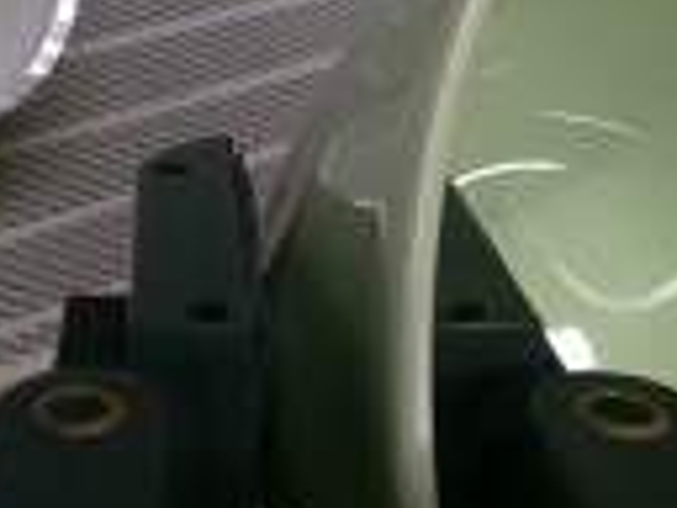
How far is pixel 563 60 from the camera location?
14.1cm

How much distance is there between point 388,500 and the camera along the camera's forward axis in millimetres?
69

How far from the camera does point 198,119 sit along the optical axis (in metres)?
0.18

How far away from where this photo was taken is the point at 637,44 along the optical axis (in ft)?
0.46

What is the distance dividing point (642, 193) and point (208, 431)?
93mm

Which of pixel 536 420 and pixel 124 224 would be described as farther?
pixel 124 224

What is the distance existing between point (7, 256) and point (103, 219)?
0.054 ft

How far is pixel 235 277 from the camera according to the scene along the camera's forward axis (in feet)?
0.27

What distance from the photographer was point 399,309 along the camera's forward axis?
69 mm

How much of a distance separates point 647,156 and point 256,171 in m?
0.06

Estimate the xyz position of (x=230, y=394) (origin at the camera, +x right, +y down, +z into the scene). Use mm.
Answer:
(-7, 9, 76)

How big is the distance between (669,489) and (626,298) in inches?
3.79

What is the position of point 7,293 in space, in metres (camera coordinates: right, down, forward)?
(-0.046, 0.006, 0.157)

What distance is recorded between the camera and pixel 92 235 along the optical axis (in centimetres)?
16.7

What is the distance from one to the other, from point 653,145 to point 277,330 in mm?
80

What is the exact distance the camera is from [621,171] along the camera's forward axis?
15.2 centimetres

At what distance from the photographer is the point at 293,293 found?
0.277ft

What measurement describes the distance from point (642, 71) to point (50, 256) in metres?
0.08

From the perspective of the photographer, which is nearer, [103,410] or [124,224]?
[103,410]

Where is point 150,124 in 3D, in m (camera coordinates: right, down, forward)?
(-0.030, -0.020, 0.178)
